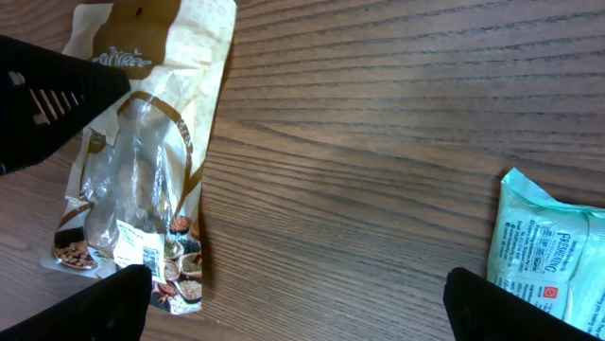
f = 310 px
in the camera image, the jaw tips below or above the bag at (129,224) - below
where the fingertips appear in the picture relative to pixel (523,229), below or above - below
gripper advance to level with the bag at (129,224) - 112mm
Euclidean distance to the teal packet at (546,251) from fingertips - 110mm
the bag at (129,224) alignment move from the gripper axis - 124mm left, then 57mm down
